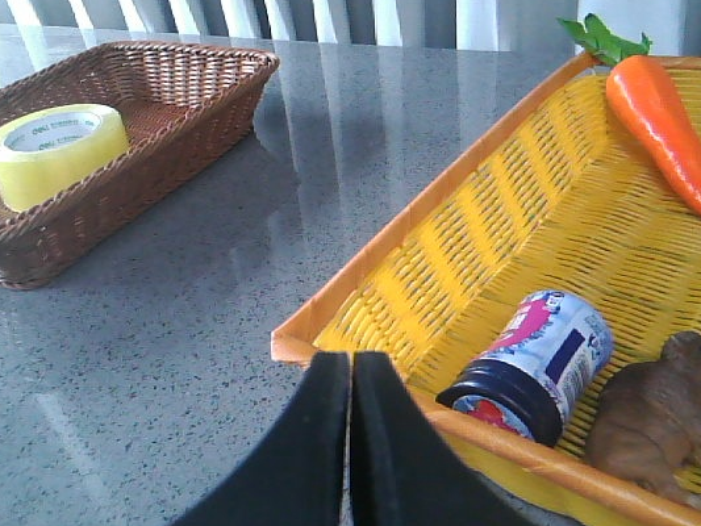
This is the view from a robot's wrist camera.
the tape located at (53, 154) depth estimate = 0.511 meters.
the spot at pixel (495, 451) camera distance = 0.225 meters.
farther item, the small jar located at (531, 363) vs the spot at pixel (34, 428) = The spot at pixel (34, 428).
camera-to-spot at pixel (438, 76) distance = 0.703 meters.
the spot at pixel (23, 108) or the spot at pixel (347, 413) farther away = The spot at pixel (23, 108).
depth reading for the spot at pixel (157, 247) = 0.494 meters.
